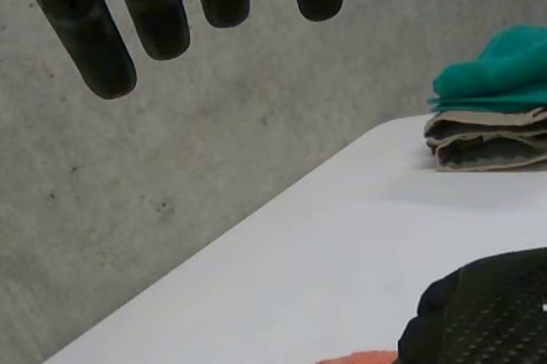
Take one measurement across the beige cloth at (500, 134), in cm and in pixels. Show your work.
True size ≈ 5.9 cm
Edges: (499, 113), (502, 169)
Size in pixels = √((502 - 499)² + (169 - 113)²) = 56 px
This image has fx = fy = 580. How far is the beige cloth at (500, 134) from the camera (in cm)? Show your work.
Depth = focal length × true size / size in pixels = 580 × 5.9 / 56 = 61.1 cm
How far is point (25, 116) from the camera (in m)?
0.610
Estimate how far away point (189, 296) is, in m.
0.632
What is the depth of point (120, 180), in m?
0.684
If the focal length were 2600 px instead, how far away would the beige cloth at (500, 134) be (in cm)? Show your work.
Depth = focal length × true size / size in pixels = 2600 × 5.9 / 56 = 273.9 cm
